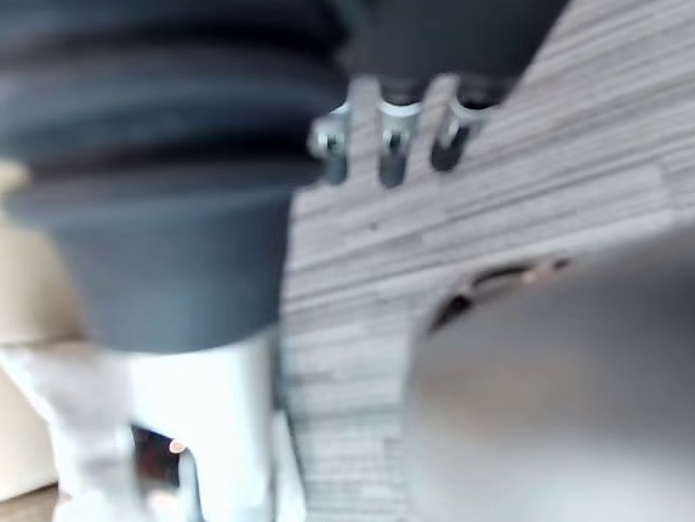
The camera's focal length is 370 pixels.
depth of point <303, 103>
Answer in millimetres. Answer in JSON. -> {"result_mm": 80}
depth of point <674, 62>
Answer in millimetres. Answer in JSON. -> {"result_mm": 459}
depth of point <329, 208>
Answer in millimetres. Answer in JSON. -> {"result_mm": 641}
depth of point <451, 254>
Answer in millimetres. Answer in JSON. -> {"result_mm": 540}
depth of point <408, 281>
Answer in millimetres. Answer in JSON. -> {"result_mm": 563}
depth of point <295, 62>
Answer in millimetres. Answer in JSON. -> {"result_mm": 75}
